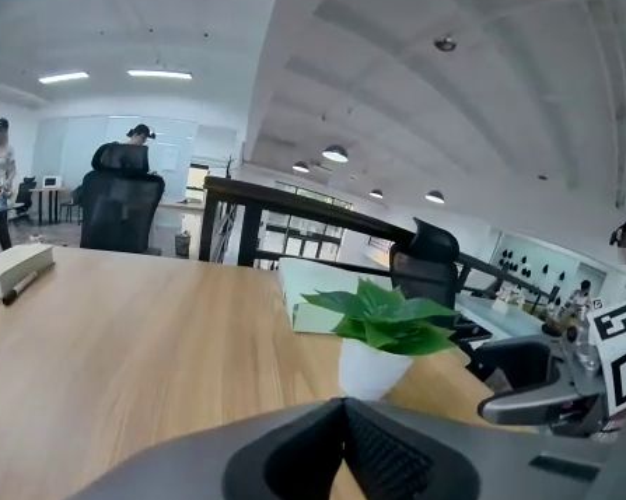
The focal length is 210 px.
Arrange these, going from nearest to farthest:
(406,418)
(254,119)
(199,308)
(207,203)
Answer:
1. (406,418)
2. (199,308)
3. (207,203)
4. (254,119)

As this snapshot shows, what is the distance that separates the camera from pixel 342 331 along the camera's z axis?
196mm

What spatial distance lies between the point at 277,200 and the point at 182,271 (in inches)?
15.36

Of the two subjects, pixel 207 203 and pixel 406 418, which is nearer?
pixel 406 418

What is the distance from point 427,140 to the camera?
455.4cm

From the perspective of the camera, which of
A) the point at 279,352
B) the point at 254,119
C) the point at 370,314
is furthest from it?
the point at 254,119

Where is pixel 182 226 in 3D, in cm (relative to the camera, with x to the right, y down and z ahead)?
(-293.8, -62.3, 455.5)

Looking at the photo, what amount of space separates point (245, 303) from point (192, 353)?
7.40 inches

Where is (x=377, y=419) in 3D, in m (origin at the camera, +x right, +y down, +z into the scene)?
(0.026, 0.069, 0.067)

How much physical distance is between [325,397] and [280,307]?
0.838 ft

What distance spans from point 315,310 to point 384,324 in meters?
0.179

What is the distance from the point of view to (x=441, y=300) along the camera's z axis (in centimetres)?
89.7

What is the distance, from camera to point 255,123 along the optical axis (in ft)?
11.120

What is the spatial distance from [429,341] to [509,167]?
630.0cm

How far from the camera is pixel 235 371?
243mm

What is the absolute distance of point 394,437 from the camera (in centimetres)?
5.2

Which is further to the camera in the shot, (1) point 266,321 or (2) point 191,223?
(2) point 191,223

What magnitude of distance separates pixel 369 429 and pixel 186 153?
564.5 cm

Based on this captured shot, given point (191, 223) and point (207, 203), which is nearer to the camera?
point (207, 203)

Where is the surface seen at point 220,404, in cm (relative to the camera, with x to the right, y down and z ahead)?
(-10.9, 16.5, 18.8)

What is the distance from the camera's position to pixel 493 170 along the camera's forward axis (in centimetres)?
437.2

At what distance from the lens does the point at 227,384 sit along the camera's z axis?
0.219 m

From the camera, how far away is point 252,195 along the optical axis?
730mm
